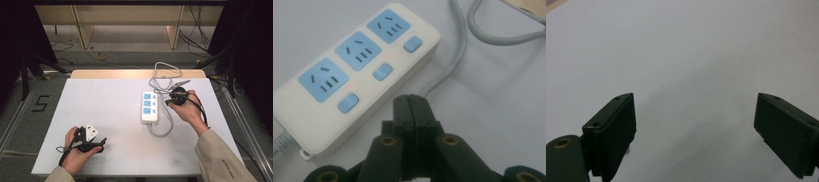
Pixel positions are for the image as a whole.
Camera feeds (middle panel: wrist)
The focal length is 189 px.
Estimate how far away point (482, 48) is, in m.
0.22
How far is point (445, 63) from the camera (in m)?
0.21
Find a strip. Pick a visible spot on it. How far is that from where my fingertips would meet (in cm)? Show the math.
Where the fingertips would meet: pixel (406, 112), depth ≈ 11.2 cm
Strip: pixel (351, 75), depth ≈ 17.1 cm
Ahead = object depth − fingertip depth = 17.1 − 11.2 = 5.9 cm
Right of the fingertips ≈ -4.5 cm
Down from the fingertips ≈ -2.9 cm
Straight-line distance = √(ahead² + right² + down²) = √(5.9² + (-4.5)² + (-2.9)²) = 8.0 cm
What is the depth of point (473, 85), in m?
0.21
